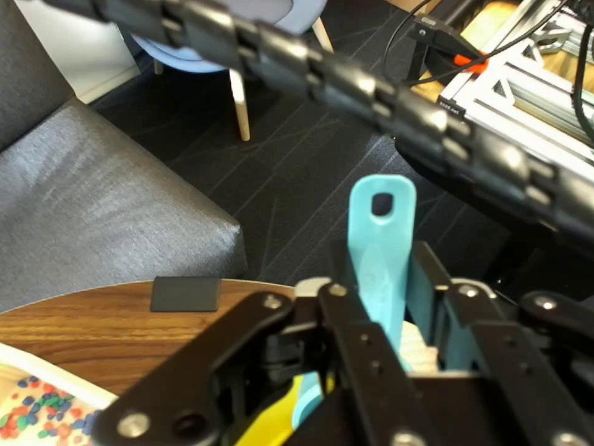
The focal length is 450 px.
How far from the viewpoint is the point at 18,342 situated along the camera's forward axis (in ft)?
1.079

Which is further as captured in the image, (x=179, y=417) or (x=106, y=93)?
(x=106, y=93)

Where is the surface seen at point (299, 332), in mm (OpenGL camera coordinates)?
(1, -29, -118)

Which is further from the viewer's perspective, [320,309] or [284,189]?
[284,189]

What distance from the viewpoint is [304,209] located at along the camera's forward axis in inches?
61.04

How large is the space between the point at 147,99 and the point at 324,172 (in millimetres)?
777

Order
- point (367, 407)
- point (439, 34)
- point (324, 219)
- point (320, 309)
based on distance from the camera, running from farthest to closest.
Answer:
point (324, 219), point (439, 34), point (320, 309), point (367, 407)

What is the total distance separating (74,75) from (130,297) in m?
1.541

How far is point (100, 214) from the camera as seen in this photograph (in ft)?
3.607

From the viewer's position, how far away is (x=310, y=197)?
5.158 ft

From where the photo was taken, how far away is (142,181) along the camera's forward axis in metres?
1.147

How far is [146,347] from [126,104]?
1661mm

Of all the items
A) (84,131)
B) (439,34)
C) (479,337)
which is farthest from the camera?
(84,131)

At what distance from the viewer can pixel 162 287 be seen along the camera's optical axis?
0.341m

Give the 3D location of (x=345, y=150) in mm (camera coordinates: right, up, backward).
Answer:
(176, 265, -1654)

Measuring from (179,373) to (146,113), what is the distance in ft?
5.969

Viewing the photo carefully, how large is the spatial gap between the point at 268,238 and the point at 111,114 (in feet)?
2.725

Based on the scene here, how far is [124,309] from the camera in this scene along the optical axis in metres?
0.337

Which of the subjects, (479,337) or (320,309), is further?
(320,309)

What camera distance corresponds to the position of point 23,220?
109.4cm

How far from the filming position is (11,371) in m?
0.293

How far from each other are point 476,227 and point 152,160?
3.298 ft

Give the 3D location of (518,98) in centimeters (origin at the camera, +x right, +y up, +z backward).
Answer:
(27.2, 15.3, -56.1)
